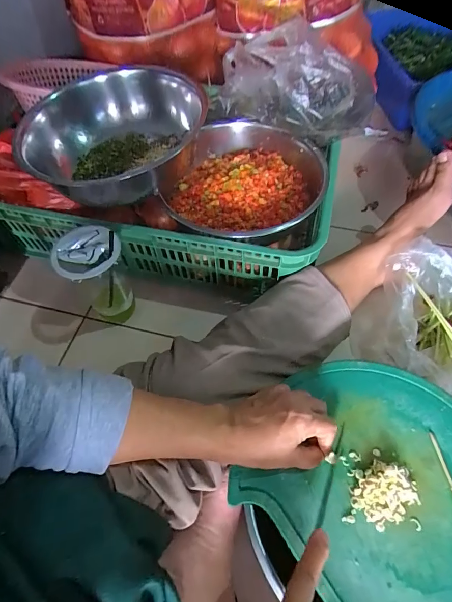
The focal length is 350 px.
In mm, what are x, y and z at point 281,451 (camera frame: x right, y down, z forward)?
(53, 144, 332)

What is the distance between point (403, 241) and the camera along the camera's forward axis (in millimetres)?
504

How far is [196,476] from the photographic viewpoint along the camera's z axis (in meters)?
0.348

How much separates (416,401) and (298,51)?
460 millimetres

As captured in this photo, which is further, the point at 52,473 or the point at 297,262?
the point at 297,262

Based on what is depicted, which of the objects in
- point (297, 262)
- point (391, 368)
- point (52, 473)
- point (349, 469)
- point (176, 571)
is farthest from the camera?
point (297, 262)

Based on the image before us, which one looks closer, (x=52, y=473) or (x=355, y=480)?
(x=52, y=473)

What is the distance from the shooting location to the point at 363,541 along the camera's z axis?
339 millimetres

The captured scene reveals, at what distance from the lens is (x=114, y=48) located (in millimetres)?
631

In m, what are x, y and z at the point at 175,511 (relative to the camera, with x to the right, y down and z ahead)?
(-0.048, 0.202, 0.333)

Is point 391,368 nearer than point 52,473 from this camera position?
No

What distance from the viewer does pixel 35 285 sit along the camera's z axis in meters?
0.620

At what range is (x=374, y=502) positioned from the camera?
1.165 feet

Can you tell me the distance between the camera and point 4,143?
0.455 meters

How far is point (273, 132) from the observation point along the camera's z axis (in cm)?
54.7

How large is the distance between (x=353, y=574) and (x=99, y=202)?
19.54 inches

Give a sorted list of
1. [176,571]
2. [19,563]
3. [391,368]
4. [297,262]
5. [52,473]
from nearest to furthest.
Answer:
[19,563] < [52,473] < [176,571] < [391,368] < [297,262]

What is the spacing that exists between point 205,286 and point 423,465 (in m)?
0.379

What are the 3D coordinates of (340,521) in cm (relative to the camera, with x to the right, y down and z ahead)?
(11.5, 22.1, 34.8)

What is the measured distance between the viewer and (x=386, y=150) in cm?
73.2

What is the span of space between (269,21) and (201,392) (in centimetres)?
58.9

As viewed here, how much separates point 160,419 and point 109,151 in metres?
0.408

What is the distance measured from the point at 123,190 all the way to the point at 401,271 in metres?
0.388
